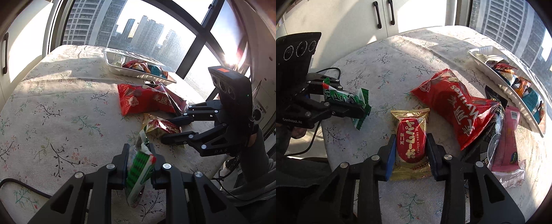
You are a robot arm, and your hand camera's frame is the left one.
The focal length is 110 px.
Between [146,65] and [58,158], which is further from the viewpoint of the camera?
[146,65]

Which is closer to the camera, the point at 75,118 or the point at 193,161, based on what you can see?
the point at 75,118

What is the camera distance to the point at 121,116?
17.8 centimetres

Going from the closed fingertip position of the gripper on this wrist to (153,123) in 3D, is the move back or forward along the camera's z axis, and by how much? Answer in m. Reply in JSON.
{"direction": "forward", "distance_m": 0.040}

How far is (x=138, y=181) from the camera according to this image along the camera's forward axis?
70 mm

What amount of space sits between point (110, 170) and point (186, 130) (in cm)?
20.4

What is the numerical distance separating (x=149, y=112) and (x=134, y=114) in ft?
0.12

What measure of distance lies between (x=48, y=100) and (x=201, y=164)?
0.999ft

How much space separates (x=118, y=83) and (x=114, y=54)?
227 mm

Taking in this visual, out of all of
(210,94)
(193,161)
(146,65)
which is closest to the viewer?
(193,161)

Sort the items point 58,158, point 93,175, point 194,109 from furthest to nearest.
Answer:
point 194,109, point 58,158, point 93,175

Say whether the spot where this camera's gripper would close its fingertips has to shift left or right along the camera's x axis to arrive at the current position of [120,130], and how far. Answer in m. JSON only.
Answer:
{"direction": "left", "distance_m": 0.027}

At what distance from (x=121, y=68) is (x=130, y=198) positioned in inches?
11.28

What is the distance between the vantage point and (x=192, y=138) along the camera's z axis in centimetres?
13.5

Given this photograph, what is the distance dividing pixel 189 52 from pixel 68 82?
1.05 meters

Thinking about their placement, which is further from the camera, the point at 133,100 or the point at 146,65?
the point at 146,65

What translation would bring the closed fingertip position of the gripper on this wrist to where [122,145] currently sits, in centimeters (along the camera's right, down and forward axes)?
(-2.2, 0.1, 0.9)

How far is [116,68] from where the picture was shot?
10.20 inches

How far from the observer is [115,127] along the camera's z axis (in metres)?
0.16

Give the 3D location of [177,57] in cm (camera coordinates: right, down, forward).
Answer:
(38.0, -60.1, 84.8)

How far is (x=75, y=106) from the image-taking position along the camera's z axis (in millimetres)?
152

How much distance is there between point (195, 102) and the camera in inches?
15.83

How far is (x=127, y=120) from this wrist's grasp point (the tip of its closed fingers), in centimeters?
6.1

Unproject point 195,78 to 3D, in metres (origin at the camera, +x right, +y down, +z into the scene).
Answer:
(0.711, -0.518, 1.117)

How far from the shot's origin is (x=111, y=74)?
0.28 meters

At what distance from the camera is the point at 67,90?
0.17m

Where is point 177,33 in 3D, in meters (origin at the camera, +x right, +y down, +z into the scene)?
(0.346, -0.749, 0.646)
